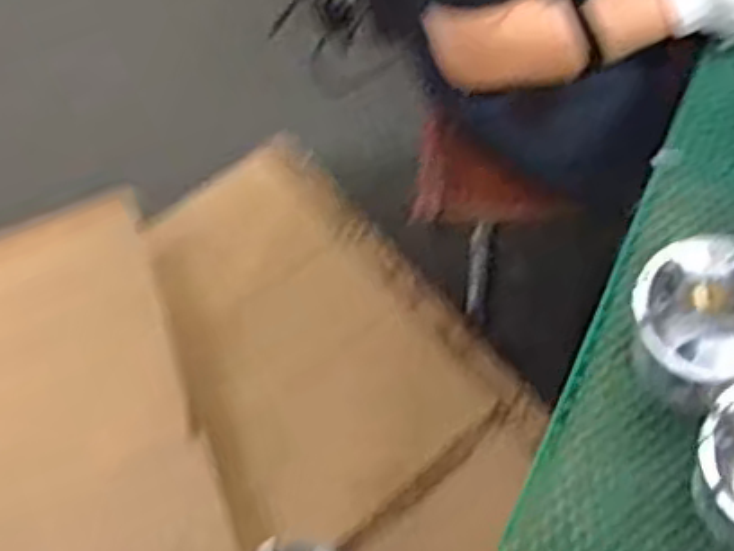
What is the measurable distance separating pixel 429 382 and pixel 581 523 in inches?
29.27

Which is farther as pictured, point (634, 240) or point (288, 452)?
point (288, 452)

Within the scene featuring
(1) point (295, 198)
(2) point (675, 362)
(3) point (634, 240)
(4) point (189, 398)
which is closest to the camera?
(2) point (675, 362)

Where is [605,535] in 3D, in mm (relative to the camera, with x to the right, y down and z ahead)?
(173, 189, 738)

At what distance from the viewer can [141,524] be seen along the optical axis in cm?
135.9

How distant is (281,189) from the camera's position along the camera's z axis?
1598 mm

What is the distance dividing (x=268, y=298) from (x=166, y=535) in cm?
34.3

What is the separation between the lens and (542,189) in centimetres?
128.3

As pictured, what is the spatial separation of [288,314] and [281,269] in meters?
0.073

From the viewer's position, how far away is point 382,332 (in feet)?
4.927

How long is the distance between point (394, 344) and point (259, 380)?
0.610 ft

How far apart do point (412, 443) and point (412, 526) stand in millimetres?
110

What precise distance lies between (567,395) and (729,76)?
346mm

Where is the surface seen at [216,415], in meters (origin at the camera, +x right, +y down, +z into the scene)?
(-0.183, 0.178, 1.441)

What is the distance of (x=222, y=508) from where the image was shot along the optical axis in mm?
1328

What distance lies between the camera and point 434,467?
1461mm

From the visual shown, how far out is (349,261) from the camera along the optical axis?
5.070 ft

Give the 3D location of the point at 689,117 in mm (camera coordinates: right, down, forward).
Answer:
(297, -145, 900)

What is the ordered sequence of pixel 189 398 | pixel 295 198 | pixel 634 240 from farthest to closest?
pixel 295 198 → pixel 189 398 → pixel 634 240

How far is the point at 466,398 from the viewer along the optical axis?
1.473m

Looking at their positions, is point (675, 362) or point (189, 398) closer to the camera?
point (675, 362)

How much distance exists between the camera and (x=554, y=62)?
0.909 metres
